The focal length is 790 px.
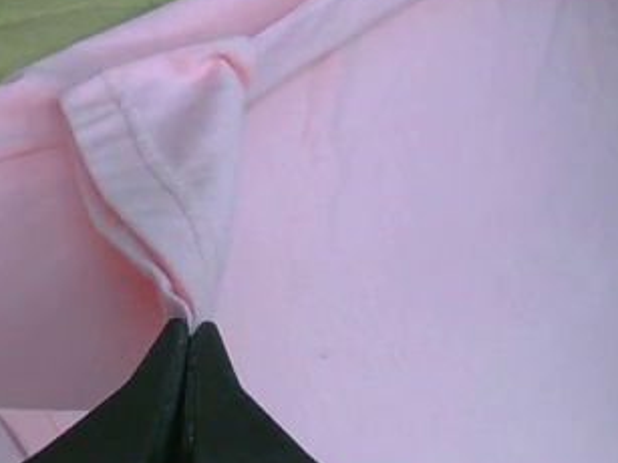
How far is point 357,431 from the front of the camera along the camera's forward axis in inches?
14.63

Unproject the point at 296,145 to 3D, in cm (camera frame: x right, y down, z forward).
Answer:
(-0.6, -4.0, 37.1)

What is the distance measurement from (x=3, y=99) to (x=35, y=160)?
2.6cm

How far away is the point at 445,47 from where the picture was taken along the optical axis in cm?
43.7

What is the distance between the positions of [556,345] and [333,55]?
0.208 meters

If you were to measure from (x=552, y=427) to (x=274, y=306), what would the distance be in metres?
0.192

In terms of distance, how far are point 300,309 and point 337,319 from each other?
0.068ft

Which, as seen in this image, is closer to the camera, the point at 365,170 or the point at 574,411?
the point at 365,170

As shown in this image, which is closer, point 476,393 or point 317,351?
point 317,351

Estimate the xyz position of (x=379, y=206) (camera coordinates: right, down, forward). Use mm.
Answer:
(34, -12, 396)

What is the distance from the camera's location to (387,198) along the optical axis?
1.313 ft

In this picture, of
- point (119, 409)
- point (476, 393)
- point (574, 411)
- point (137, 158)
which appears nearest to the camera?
point (119, 409)

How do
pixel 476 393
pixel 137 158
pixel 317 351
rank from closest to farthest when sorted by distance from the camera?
pixel 137 158 < pixel 317 351 < pixel 476 393

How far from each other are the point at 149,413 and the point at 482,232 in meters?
0.359

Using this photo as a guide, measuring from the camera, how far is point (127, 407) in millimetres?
97

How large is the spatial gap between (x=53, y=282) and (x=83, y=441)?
0.678 feet

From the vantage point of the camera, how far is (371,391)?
0.379 m

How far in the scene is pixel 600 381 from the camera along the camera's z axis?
0.477m

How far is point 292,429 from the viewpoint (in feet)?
1.152

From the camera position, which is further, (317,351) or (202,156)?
(317,351)

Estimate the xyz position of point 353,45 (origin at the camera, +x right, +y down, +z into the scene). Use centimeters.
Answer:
(2.1, -9.3, 39.8)

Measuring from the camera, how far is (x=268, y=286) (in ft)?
1.158

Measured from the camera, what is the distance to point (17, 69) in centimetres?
29.9
